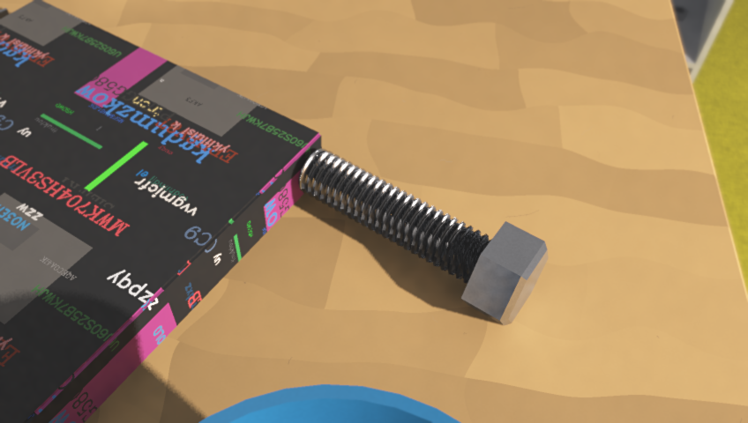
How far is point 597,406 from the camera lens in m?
0.230

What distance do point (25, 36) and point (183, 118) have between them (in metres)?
0.095

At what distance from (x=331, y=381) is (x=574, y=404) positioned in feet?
0.269

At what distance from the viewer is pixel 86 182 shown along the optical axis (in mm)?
255

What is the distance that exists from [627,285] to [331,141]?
0.138m

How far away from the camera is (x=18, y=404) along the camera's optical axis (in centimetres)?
19.9

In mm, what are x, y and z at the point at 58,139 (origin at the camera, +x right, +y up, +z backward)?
(-123, 28, -269)

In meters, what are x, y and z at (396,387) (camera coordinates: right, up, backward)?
(0.008, -0.059, -0.232)

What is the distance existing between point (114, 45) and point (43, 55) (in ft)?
0.098

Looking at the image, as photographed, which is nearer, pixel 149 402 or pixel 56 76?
pixel 149 402

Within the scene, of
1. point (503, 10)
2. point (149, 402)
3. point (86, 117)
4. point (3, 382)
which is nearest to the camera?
point (3, 382)

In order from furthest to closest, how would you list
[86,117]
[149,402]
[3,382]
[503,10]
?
[503,10] > [86,117] > [149,402] > [3,382]

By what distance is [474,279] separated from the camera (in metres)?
0.233

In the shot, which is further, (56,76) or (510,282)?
(56,76)

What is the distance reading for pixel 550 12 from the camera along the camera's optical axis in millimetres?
378

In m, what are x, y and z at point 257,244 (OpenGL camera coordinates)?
(-0.046, -0.013, -0.269)

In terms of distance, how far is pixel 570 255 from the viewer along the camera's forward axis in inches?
10.64

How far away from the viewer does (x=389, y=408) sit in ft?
0.443

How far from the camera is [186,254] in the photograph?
23.5 centimetres

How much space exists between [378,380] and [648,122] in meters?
0.184

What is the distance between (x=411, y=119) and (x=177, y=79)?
10.5 cm

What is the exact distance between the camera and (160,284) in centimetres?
22.7

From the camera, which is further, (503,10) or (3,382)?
(503,10)
